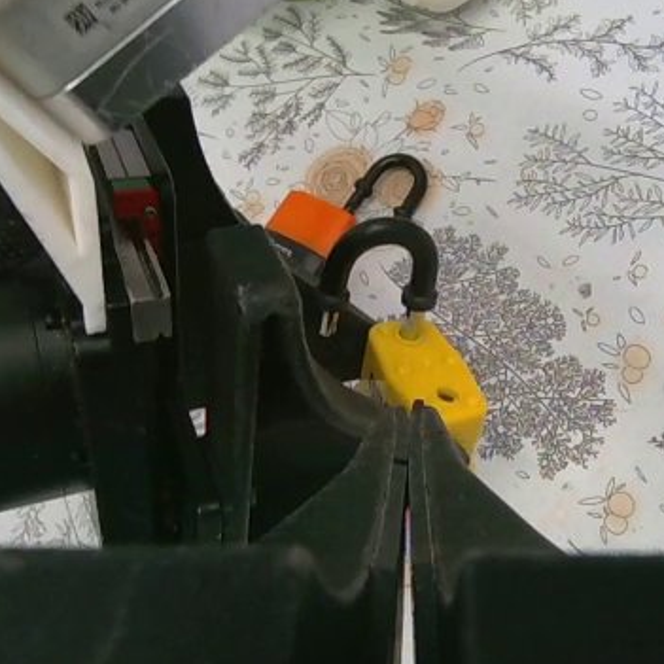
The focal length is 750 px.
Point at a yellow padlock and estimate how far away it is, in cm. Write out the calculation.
Pixel: (409, 367)
Edge pixels: (369, 336), (485, 411)
Span in the image = √((485 − 369)² + (411 − 336)²) = 138 px
Actual span ≈ 4.3 cm
Depth = focal length × actual span ÷ span in the image = 750 × 4.3 ÷ 138 = 23.4 cm
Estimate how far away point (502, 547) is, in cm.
7.9
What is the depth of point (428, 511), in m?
0.09
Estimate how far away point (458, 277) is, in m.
0.34
